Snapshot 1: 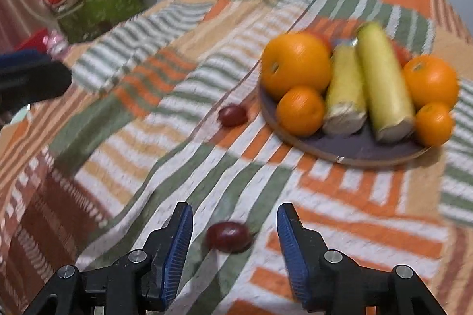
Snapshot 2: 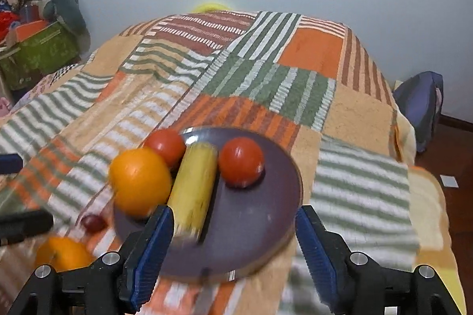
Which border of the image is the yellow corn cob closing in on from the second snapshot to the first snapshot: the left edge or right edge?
Right edge.
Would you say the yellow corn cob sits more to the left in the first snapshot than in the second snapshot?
No.
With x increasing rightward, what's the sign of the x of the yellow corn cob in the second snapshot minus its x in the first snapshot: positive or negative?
Negative.
